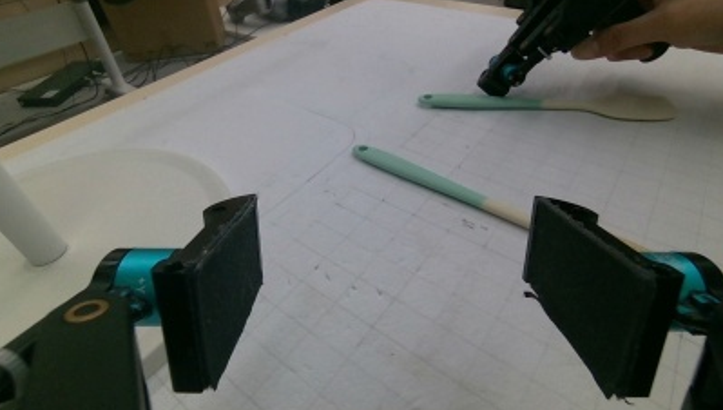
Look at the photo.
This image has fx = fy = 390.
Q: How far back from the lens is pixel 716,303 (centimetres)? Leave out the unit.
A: 6.7
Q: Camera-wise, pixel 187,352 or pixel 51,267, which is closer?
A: pixel 187,352
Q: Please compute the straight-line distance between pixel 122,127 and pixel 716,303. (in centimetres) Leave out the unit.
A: 40.1
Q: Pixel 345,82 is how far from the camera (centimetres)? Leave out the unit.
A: 39.1
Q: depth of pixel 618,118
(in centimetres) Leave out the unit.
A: 32.2
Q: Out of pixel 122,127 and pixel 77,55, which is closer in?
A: pixel 122,127
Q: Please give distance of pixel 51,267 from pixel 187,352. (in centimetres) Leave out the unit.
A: 20.3
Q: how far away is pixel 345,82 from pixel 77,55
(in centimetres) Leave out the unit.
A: 226.6
